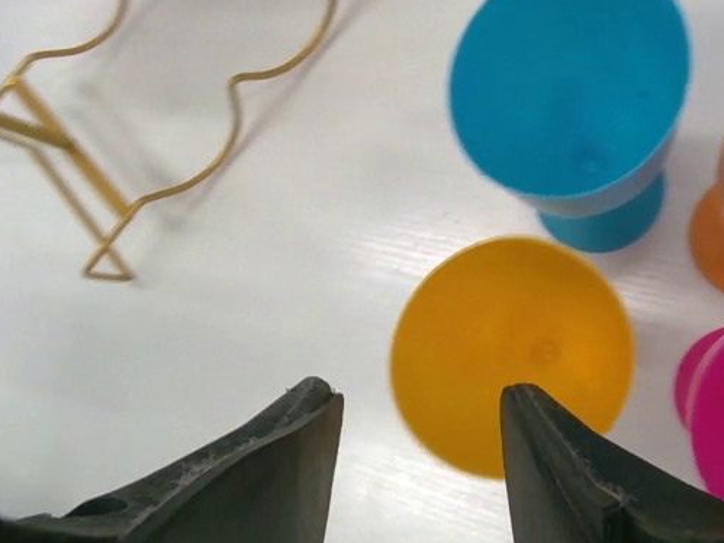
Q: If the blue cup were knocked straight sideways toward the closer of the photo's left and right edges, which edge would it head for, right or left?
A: Right
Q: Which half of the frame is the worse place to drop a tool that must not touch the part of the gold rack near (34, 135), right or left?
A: Left
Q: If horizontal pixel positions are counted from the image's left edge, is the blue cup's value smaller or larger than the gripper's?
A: Larger
